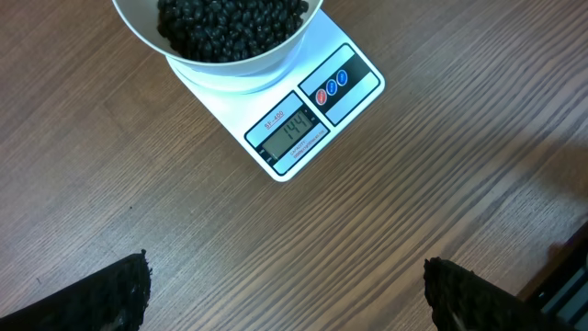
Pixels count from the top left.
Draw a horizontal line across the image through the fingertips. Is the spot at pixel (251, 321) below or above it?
below
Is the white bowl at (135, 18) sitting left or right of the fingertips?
left
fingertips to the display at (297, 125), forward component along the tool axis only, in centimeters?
about 21.2 centimeters
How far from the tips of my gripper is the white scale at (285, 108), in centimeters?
about 21.7 centimeters
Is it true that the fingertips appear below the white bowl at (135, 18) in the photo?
yes
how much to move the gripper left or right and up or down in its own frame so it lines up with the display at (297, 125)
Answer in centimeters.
0.2 centimeters right / 2.1 centimeters down
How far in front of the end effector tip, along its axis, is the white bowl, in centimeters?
about 18.4 centimeters
